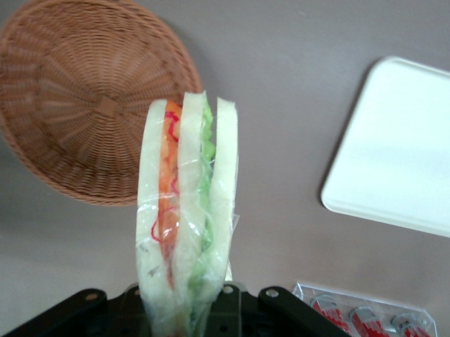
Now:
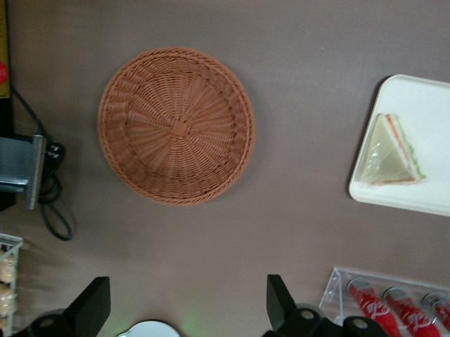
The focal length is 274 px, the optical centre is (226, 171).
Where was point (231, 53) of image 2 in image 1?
[180, 9]
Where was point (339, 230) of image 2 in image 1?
[306, 242]
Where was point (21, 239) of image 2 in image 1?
out of view
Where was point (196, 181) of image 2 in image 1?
[131, 176]
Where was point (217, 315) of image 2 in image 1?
hidden
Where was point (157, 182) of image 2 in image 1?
[79, 175]
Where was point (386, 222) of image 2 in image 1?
[361, 236]
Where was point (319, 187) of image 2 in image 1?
[286, 191]
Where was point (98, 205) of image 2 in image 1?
[7, 197]
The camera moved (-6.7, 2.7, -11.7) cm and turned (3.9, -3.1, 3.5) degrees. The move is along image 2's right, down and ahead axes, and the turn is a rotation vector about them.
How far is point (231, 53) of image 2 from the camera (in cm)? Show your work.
In image 1: (180, 9)
Lens distortion: small
Corrected for the turn = (180, 9) rotated by (-3.9, 3.1, -3.5) degrees = (188, 37)
Parallax in x = 188 − 231 = -43 px
Pixels from centre = 188 − 226 = -38 px
Depth = (focal length × move right − pixels from centre × move ahead) ÷ parallax = (274 × (-6.7) − (-38) × (-11.7)) ÷ (-43) = (-1835.8 − 444.6) ÷ (-43) = -2280.4 ÷ (-43) = 53.0 cm
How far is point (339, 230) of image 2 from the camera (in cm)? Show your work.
In image 1: (306, 242)
Lens distortion: small
Corrected for the turn = (306, 242) rotated by (-3.9, 3.1, -3.5) degrees = (329, 258)
Parallax in y = 258 − 230 = 28 px
Pixels from centre = 258 − 171 = 87 px
Depth = (focal length × move down − pixels from centre × move ahead) ÷ parallax = (274 × 2.7 − 87 × (-11.7)) ÷ 28 = (739.8 − (-1017.9)) ÷ 28 = 1757.7 ÷ 28 = 62.8 cm
